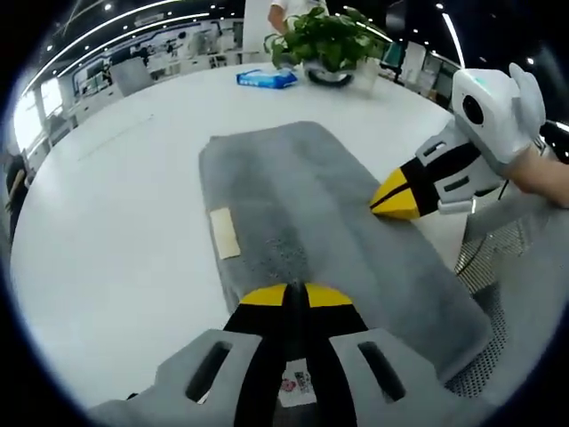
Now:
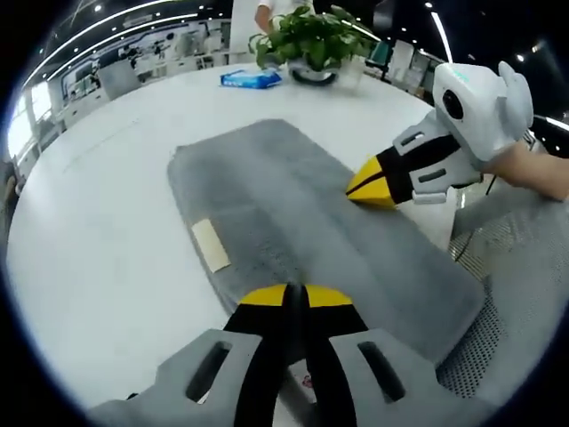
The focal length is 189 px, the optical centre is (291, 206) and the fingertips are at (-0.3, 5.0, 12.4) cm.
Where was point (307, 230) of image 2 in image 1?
[322, 234]
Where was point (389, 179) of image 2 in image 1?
[415, 190]
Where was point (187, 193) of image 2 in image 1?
[212, 181]
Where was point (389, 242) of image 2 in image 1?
[400, 252]
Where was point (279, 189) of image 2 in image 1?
[302, 191]
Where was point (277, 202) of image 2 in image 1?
[298, 203]
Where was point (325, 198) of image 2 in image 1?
[347, 207]
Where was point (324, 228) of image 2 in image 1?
[339, 233]
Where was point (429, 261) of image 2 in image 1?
[435, 272]
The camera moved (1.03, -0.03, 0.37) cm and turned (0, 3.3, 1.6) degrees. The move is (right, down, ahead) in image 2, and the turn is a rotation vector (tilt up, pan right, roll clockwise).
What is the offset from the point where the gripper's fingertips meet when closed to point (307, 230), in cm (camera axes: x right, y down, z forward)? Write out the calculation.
Same point in image 1: (322, 234)
Lens distortion: too large to triangulate
Depth: about 14.7 cm
Right of the camera = (x - centre x) * depth / focal length = (307 - 291) * 14.7 / 189 = 1.2 cm
Down from the camera = (y - centre y) * depth / focal length = (230 - 206) * 14.7 / 189 = 1.9 cm
From the fingertips = (right, down, depth) - fingertips = (1.2, 1.9, 14.7) - (-0.3, 5.0, 12.4) = (1.5, -3.1, 2.3) cm
Between the fingers? no
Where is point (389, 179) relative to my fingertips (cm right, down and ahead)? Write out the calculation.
Same point in image 1: (415, 190)
Lens distortion: large, but it mostly cancels out here
With the camera's turn undone = (415, 190) rotated by (0, -3.3, -1.6) degrees = (400, 187)
Shift in x = 400 - 389 = 11 px
Pixels from centre = 400 - 291 = 109 px
Depth = (focal length * move right - pixels from centre * move ahead) / shift = (189 * 1.03 - 109 * 0.37) / 11 = (194.67 - 40.33) / 11 = 154.34 / 11 = 14.0 cm
Right of the camera: about 8.0 cm
Down from the camera: about -2.3 cm
From the fingertips = (right, down, depth) - fingertips = (8.0, -2.3, 14.0) - (-0.3, 5.0, 12.4) = (8.3, -7.3, 1.6) cm
Between the fingers? no
